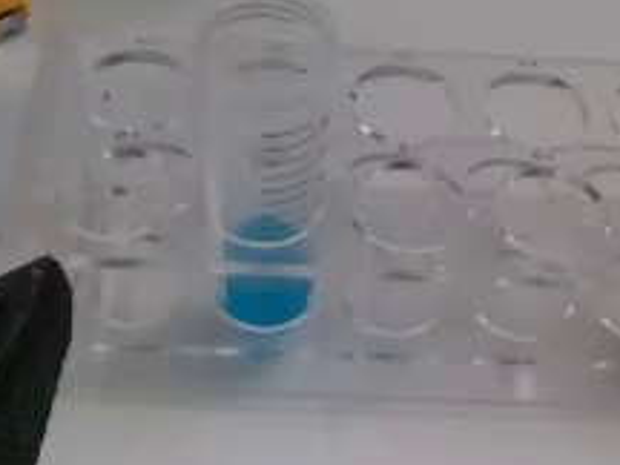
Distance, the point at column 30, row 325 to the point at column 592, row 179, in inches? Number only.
7.1
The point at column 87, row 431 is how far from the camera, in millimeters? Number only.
268
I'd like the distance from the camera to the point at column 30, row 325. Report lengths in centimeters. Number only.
10.3
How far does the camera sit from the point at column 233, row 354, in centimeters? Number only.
28.3
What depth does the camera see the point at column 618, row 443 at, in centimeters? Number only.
27.0
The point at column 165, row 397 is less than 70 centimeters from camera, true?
yes
